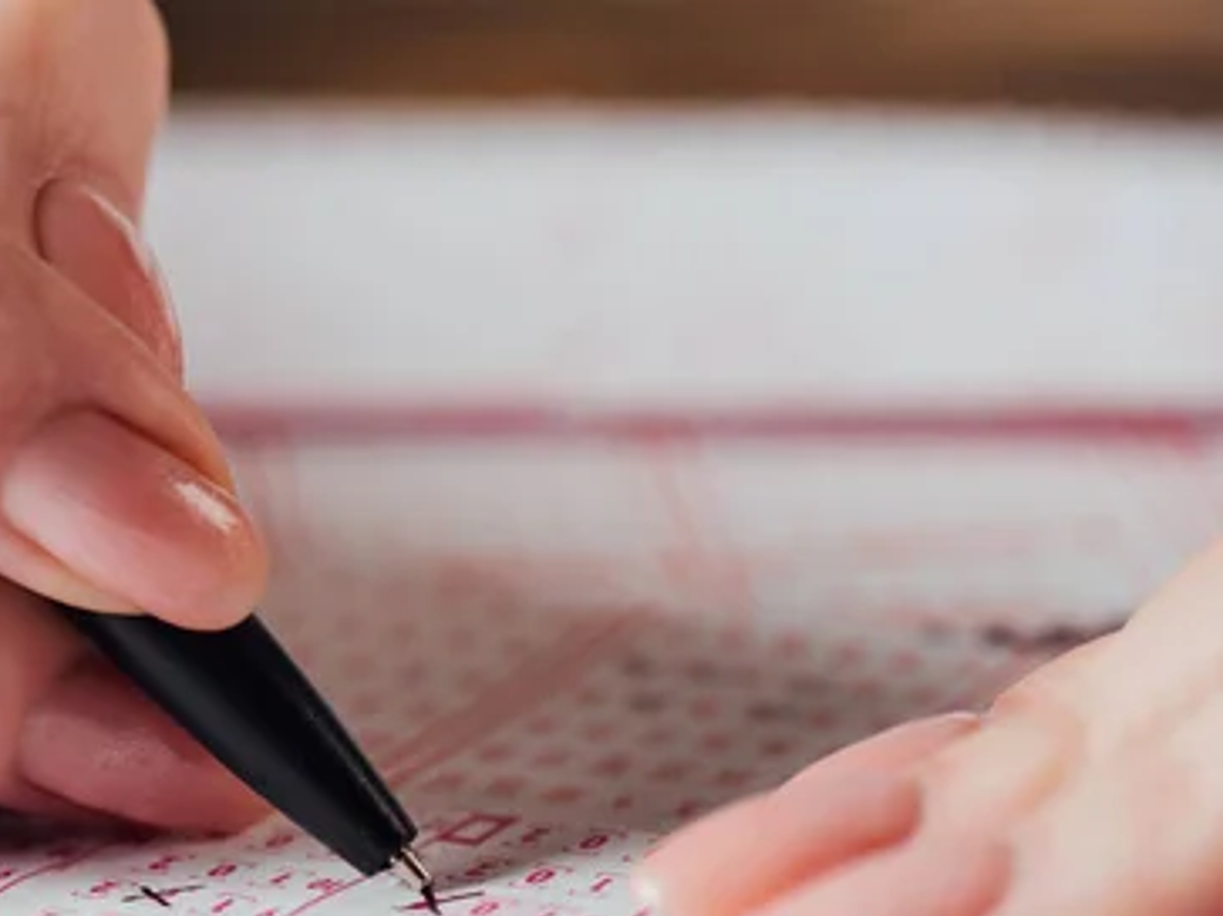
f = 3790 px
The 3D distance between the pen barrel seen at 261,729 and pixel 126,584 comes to 1.1 centimetres.
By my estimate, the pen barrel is 20.2 centimetres from the camera.
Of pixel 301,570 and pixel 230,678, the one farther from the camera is pixel 301,570.
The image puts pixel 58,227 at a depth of 21.2 centimetres.
